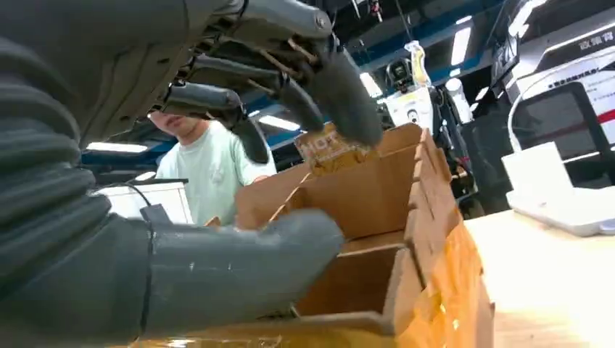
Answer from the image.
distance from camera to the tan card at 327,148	8.5 inches
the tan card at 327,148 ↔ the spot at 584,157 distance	48.9 inches
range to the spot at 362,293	4.9 inches
